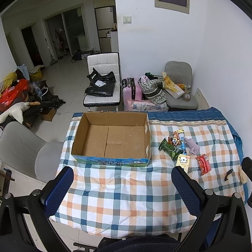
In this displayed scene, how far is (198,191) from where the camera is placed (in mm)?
68

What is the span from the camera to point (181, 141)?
0.60 meters

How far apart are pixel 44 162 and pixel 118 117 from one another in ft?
2.71

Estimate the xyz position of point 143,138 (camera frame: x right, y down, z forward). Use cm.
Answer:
(9.8, 6.9, 64.1)

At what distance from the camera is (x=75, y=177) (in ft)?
1.66

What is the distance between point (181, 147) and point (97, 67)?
134.6 cm

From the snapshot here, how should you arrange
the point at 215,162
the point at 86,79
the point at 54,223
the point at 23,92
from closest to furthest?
1. the point at 215,162
2. the point at 54,223
3. the point at 23,92
4. the point at 86,79

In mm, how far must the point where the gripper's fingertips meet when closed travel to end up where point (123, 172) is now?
426

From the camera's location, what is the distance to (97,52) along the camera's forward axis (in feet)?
11.52

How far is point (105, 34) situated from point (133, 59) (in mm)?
2881

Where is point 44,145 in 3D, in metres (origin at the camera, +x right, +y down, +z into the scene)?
(-0.815, 0.183, 0.971)

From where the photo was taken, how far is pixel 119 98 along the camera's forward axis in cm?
133.6

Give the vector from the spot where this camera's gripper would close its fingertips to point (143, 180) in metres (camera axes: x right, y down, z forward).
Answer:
(0.088, 0.205, 0.372)

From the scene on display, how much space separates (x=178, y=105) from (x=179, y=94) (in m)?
0.14

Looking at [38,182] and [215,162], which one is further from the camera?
[38,182]

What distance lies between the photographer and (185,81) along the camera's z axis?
1.37 meters

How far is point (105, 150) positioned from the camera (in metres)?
0.60

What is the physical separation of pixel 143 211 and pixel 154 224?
0.278 ft

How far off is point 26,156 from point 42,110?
1233mm

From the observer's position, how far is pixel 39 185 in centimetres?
103.3

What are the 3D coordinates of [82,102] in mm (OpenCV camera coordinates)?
(-774, -426, 1994)

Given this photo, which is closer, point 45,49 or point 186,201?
point 186,201

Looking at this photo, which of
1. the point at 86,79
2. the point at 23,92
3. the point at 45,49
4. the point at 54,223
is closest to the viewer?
the point at 54,223

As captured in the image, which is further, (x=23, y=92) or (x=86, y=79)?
(x=86, y=79)

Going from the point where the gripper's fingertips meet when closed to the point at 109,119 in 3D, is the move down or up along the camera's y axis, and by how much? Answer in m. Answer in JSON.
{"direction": "up", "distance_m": 0.076}

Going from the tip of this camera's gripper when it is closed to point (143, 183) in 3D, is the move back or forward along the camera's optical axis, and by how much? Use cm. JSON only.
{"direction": "forward", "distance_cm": 36.4}

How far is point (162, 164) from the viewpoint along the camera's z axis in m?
0.54
